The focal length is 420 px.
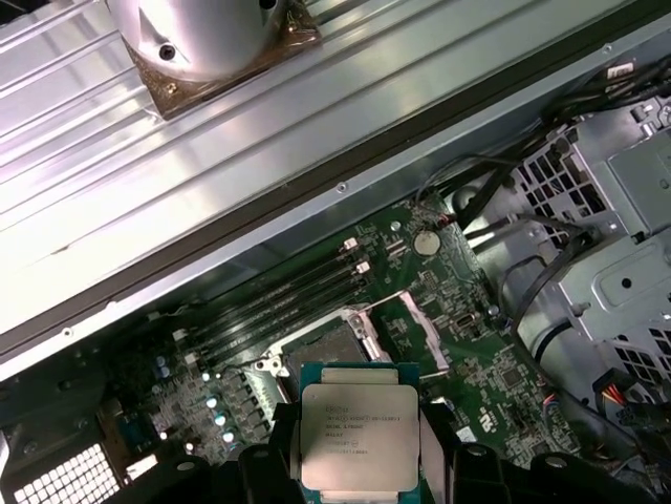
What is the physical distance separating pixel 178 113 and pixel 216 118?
3.4cm

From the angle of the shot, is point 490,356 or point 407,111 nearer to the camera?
point 490,356

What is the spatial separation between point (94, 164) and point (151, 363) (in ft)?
0.61

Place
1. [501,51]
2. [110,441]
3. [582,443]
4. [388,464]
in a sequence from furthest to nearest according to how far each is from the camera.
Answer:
[501,51] → [582,443] → [110,441] → [388,464]

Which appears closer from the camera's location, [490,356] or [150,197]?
[490,356]

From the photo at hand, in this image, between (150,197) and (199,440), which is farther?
(150,197)

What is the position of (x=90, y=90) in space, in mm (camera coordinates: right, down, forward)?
(-223, -151, 373)

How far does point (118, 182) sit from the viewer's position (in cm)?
36.6

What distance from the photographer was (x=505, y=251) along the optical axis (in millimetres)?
343

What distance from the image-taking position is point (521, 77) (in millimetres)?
188

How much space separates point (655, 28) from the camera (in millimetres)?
191

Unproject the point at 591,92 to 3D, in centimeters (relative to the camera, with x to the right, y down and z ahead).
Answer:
(15.7, -10.0, 25.0)

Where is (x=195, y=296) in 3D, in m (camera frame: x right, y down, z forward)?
(-0.108, 0.030, 0.319)

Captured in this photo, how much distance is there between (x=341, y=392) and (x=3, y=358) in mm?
153

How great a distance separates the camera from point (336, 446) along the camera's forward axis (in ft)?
0.47

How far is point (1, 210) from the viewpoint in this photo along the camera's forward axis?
36.0cm

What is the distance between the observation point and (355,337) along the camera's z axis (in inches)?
12.69

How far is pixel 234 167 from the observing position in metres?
0.36

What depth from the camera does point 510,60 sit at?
0.35 meters

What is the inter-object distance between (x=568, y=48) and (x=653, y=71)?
0.248ft

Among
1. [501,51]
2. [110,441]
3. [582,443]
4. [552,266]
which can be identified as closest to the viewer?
[552,266]

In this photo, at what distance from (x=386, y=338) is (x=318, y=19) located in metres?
0.29

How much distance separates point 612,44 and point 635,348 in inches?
8.55
